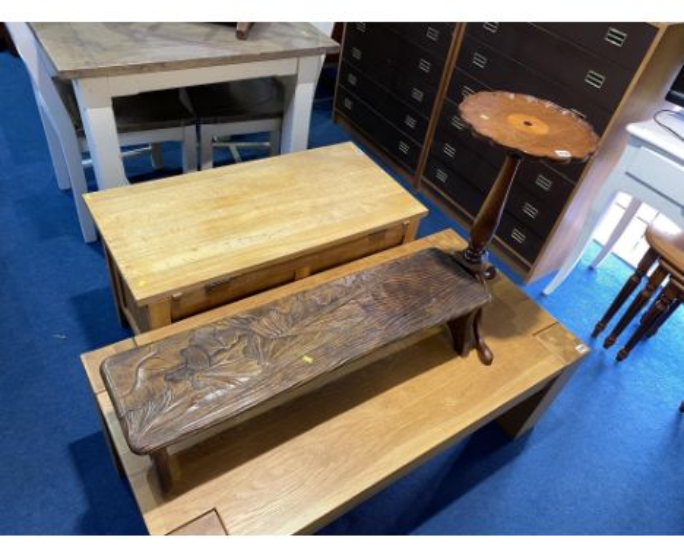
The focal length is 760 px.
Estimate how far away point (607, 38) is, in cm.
224.8
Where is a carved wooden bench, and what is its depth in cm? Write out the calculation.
Pixel: (285, 349)
Edges: (116, 410), (475, 278)
Span in the image = sqrt((475 - 116)**2 + (410 - 278)**2) = 382 px
True span ~ 86.0 cm
Depth = focal length * true span / span in the image = 760 * 86.0 / 382 = 171.1 cm
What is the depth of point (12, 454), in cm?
202.1
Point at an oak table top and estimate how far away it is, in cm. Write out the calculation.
Pixel: (345, 416)
Edges: (135, 495), (569, 332)
Span in the image = sqrt((569 - 135)**2 + (495 - 332)**2) = 464 px
True span ~ 109.5 cm
Depth = focal length * true span / span in the image = 760 * 109.5 / 464 = 179.4 cm
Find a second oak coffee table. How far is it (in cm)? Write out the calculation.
Pixel: (246, 230)
Edges: (108, 262), (409, 195)
Span in the image = sqrt((409 - 108)**2 + (262 - 195)**2) = 308 px
True span ~ 83.7 cm
Depth = focal length * true span / span in the image = 760 * 83.7 / 308 = 206.5 cm
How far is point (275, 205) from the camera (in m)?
2.13
